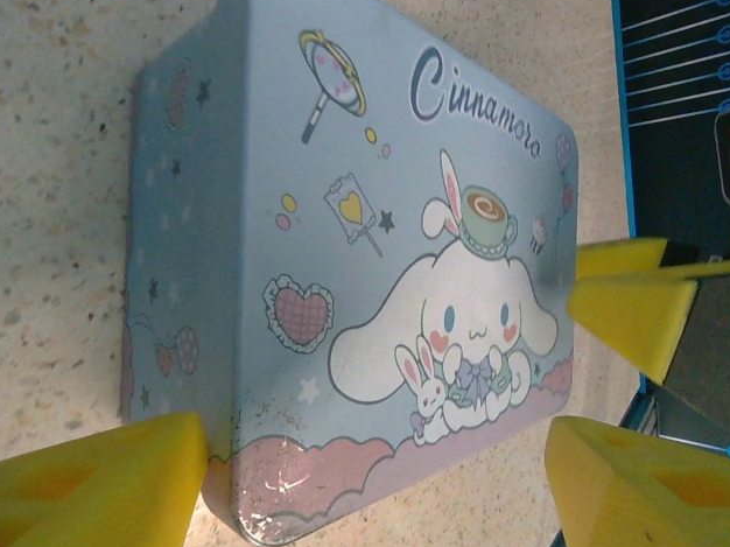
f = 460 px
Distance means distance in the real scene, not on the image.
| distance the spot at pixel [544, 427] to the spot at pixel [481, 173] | 290 mm |
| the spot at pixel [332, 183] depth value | 104 mm |
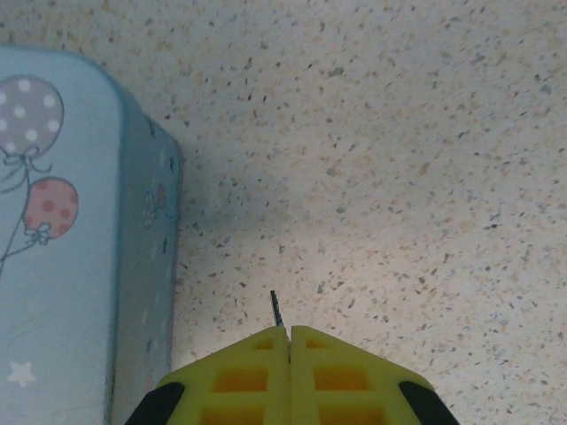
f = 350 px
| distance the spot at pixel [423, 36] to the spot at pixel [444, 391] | 166 mm |
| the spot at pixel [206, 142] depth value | 149 mm |
